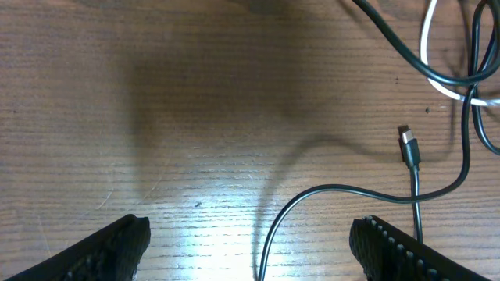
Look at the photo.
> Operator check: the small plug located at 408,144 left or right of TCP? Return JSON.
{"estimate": "right"}
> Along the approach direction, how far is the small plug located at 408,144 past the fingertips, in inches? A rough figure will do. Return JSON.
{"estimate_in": 3}
